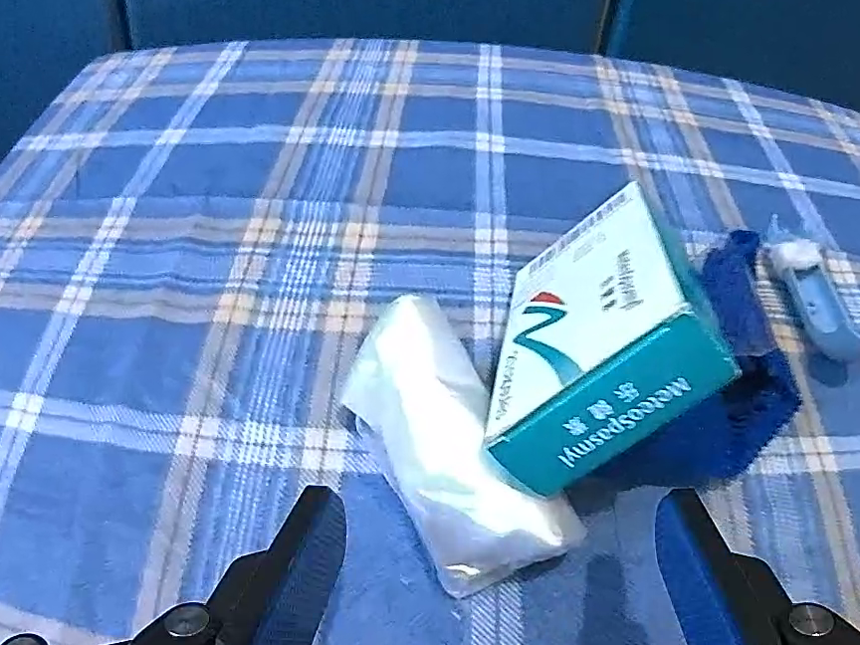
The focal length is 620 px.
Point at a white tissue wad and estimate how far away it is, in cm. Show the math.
Position in the image: (417, 396)
Edge pixels: (368, 335), (520, 567)
Apparent size = √((520 - 368)² + (567 - 335)²) = 277 px
Actual size ≈ 6.7 cm
Distance from the camera = focal length · actual size / apparent size = 620 · 6.7 / 277 = 15.0 cm
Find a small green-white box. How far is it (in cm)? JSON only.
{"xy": [610, 342], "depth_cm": 11.4}
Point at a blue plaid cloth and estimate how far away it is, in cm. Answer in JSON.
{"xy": [97, 405], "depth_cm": 15.9}
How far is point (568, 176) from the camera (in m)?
0.255
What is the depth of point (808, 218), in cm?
26.3
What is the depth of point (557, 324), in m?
0.138
